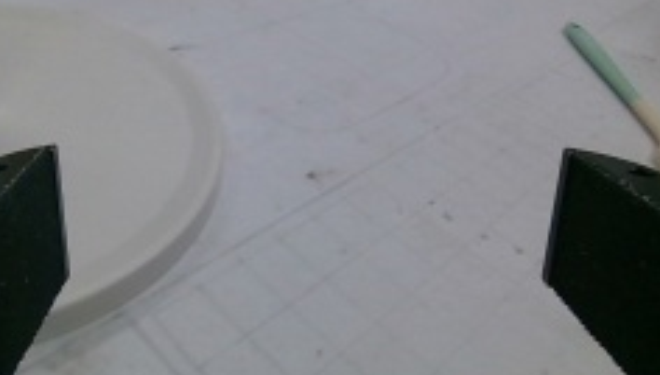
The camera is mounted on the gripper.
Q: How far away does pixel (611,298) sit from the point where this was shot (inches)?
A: Roughly 3.7 in.
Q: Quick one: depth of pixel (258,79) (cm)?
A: Roughly 32.2 cm.
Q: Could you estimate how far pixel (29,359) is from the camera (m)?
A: Roughly 0.165 m.
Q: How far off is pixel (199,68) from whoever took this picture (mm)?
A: Roughly 317 mm.
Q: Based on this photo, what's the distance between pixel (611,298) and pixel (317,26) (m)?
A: Roughly 0.333 m.
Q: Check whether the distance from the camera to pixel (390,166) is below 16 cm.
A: No.
